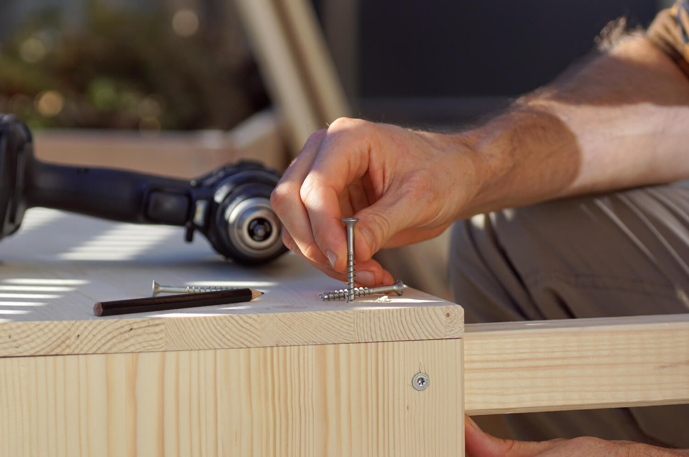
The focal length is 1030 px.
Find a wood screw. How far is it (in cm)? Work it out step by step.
Location: (350, 256)
Edges: (350, 217), (351, 301)
Span in the image = √((351 − 350)² + (301 − 217)²) = 84 px
Physical span ≈ 4.8 cm
Depth = focal length × physical span ÷ span in the image = 1030 × 4.8 ÷ 84 = 58.9 cm
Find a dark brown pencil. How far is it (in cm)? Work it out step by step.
Location: (174, 302)
Edges: (93, 310), (262, 294)
Span in the image = √((262 − 93)² + (310 − 294)²) = 170 px
Physical span ≈ 9.6 cm
Depth = focal length × physical span ÷ span in the image = 1030 × 9.6 ÷ 170 = 58.2 cm
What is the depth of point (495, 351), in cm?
59.4
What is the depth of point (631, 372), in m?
0.601
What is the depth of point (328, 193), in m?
0.610
